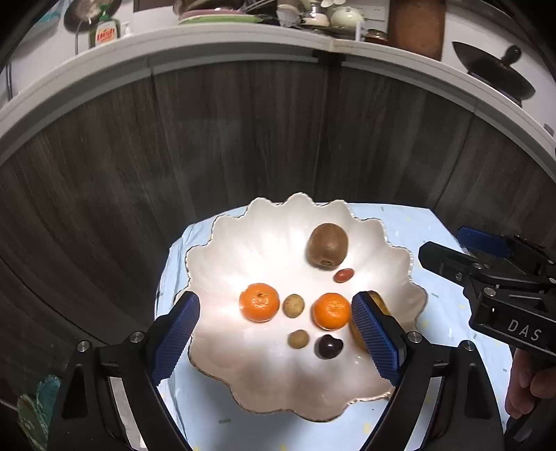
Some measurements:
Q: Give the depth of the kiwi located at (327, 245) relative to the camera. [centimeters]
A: 27.2
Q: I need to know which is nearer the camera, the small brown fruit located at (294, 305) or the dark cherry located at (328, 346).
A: dark cherry
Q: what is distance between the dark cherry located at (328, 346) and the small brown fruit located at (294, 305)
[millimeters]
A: 63
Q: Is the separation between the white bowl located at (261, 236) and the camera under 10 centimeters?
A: no
